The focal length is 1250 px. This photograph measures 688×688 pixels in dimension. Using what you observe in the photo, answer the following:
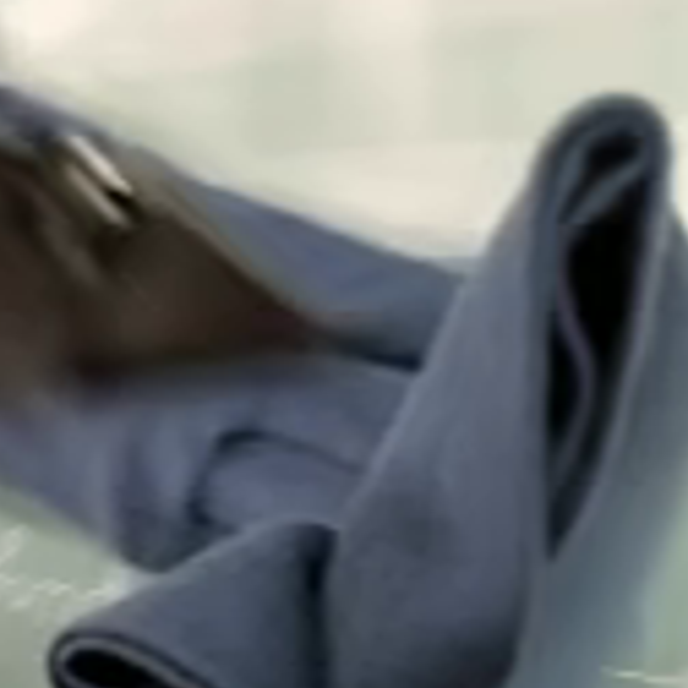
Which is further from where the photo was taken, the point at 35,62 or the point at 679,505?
the point at 35,62

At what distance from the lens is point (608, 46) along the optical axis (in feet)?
1.36

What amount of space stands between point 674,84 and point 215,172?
0.18 metres

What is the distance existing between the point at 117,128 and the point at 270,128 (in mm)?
76

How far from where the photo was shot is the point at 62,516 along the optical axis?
517mm

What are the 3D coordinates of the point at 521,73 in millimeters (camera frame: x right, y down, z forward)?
(59, -90, 431)

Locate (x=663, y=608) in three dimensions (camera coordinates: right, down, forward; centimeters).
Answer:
(10.0, 8.3, 38.9)

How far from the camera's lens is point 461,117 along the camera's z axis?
17.34 inches

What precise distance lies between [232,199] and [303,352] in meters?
0.08

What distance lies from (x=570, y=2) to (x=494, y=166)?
0.06 m

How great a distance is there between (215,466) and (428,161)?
5.16 inches

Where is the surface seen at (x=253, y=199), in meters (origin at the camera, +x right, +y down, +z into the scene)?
(-0.034, -0.055, 0.483)

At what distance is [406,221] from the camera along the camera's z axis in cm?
44.8

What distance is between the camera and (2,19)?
0.56 m

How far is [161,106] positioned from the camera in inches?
20.11

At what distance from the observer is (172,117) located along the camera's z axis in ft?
1.66

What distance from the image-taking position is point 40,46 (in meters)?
0.55

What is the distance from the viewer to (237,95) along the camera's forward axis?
492 millimetres

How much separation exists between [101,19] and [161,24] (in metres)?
0.03
